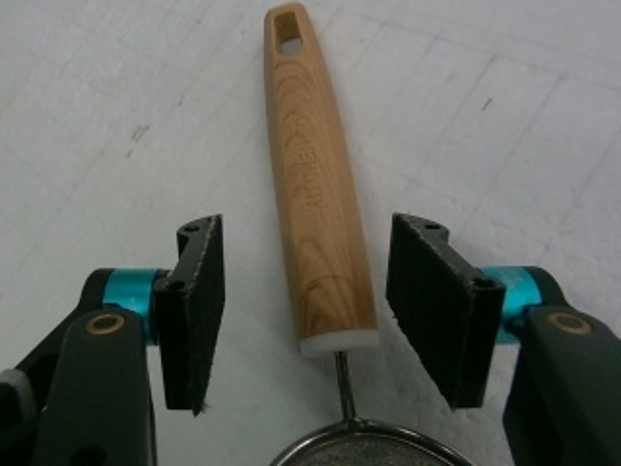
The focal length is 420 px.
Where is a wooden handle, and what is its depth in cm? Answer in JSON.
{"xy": [319, 218], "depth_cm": 12.0}
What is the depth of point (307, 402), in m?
0.119
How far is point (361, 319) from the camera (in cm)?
10.8
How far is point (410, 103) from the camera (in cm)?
13.5
